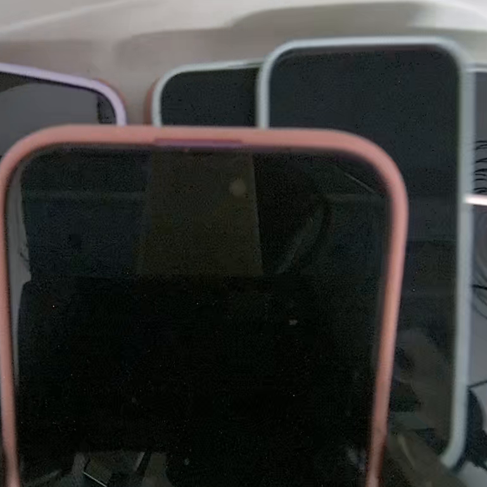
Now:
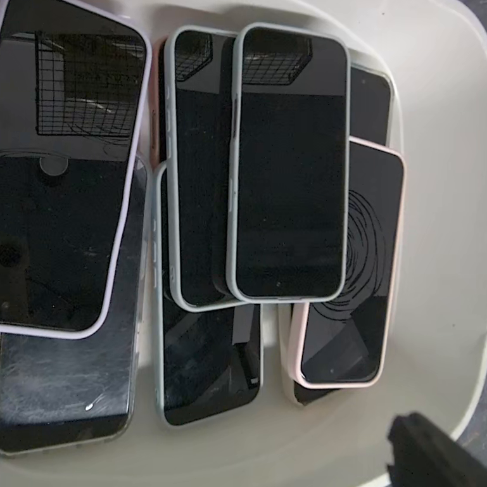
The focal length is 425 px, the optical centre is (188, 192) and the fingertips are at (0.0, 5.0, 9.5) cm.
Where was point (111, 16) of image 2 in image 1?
[55, 76]
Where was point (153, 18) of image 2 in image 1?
[132, 59]
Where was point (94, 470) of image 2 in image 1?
out of view
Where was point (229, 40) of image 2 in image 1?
[248, 76]
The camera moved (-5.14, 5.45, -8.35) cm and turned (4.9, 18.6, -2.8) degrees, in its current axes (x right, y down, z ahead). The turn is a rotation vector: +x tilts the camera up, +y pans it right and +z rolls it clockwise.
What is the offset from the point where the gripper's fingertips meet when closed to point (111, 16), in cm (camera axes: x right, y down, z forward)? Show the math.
Same point in image 1: (55, 76)
Lens distortion: small
With the camera's turn undone = (55, 76) rotated by (-4.9, -18.6, 2.8) degrees = (-109, 87)
Parallax in x = -109 - 111 = -220 px
Pixels from centre = -109 - 188 = -297 px
Depth = (focal length × move right - pixels from centre × move ahead) / parallax = (425 × (-5.14) - (-297) × (-8.35)) / (-220) = (-2184.5 - 2479.95) / (-220) = -4664.45 / (-220) = 21.2 cm
Right of the camera ≈ -3.8 cm
Down from the camera ≈ -8.2 cm
Offset = (right, down, depth) - fingertips = (-3.8, -8.2, 21.2) - (0.0, 5.0, 9.5) = (-3.8, -13.2, 11.7) cm
If I closed now, would that point be between the fingertips? no
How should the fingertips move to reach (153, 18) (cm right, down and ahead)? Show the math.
Same point in image 1: (132, 59)
Lens distortion: small
With the camera's turn undone = (132, 59) rotated by (-4.9, -18.6, 2.8) degrees = (-10, 81)
Parallax in x = -10 - 153 = -163 px
Pixels from centre = -10 - 188 = -198 px
Depth = (focal length × move right - pixels from centre × move ahead) / parallax = (425 × (-5.14) - (-198) × (-8.35)) / (-163) = (-2184.5 - 1653.3) / (-163) = -3837.8 / (-163) = 23.5 cm
Right of the camera ≈ -1.9 cm
Down from the camera ≈ -9.0 cm
Offset = (right, down, depth) - fingertips = (-1.9, -9.0, 23.5) - (0.0, 5.0, 9.5) = (-1.9, -14.0, 14.0) cm
If I closed now, would that point be between the fingertips? no
